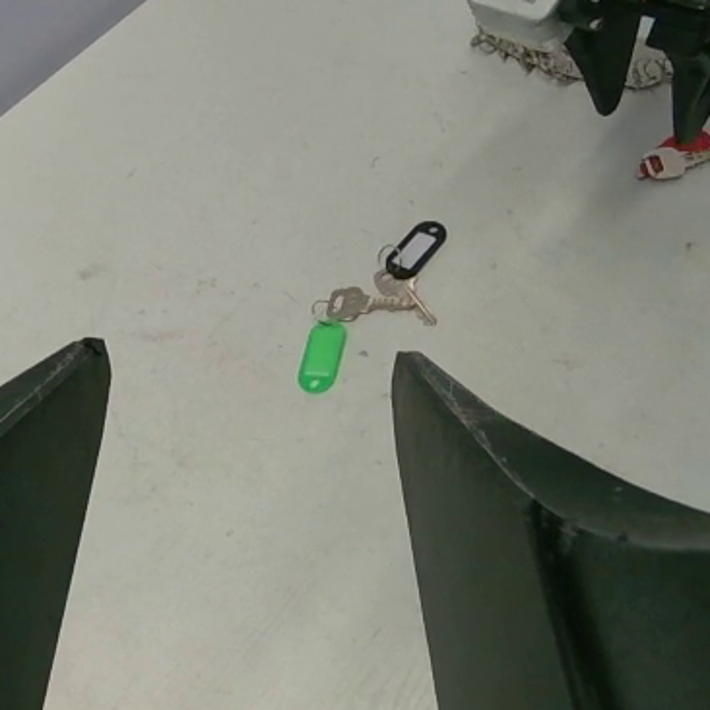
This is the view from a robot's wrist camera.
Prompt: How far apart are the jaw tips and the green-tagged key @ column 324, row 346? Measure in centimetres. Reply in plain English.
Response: 30.0 cm.

